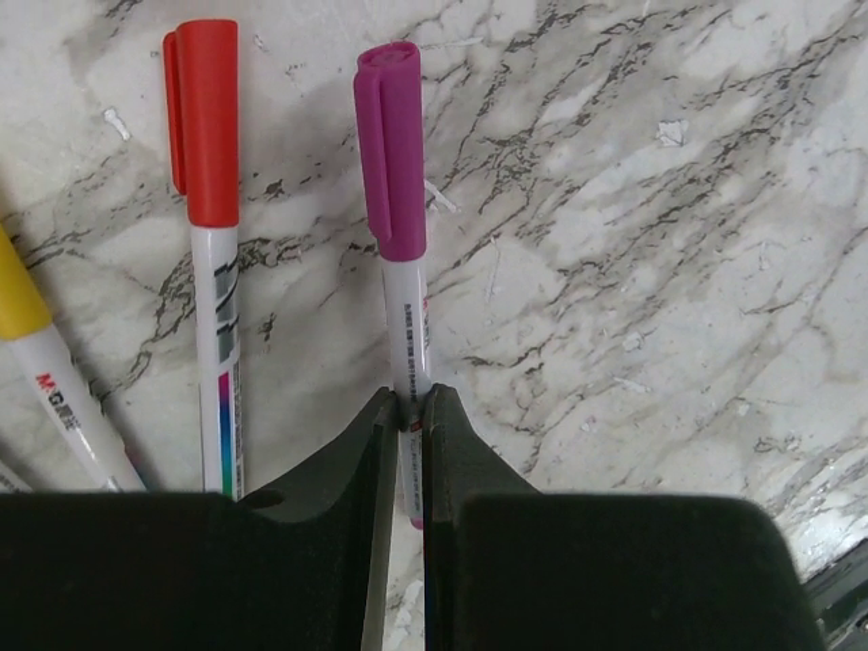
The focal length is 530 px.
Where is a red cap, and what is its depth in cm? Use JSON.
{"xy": [200, 53], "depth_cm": 10.5}
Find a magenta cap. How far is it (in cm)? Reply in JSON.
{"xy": [387, 84], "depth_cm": 9.6}
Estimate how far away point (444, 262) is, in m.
0.150
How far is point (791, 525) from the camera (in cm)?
3.3
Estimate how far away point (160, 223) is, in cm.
12.3
